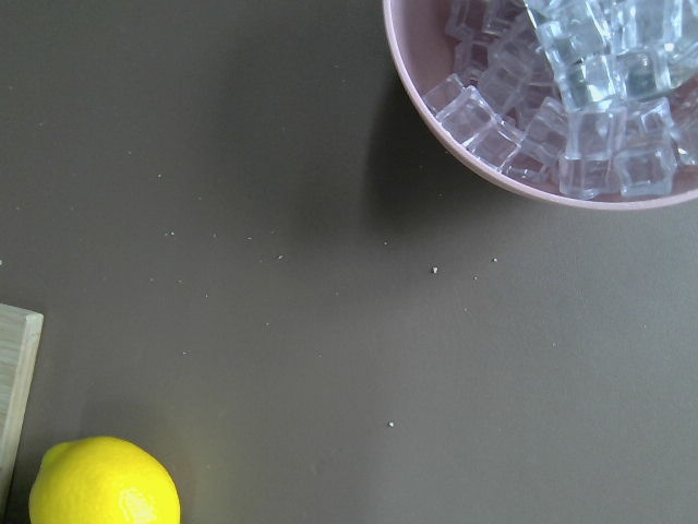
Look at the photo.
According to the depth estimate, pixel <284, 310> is 325 mm from the camera.
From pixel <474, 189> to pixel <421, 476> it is 182 mm.
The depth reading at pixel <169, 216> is 334 mm.
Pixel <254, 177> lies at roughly 330 mm from the camera.
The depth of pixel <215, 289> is 329 mm.
